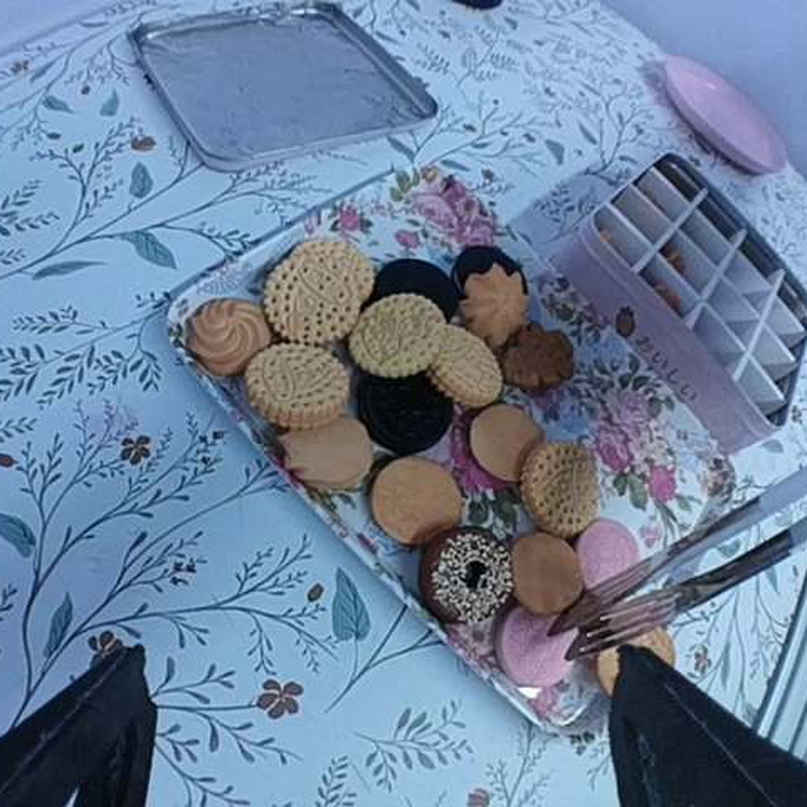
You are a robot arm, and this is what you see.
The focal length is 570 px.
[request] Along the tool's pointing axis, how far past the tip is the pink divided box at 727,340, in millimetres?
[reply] 242 mm forward.
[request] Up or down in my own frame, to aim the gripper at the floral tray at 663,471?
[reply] Move down.
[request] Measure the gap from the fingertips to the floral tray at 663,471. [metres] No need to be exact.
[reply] Around 0.28 m, I'd say.
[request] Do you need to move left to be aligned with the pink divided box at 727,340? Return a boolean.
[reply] False
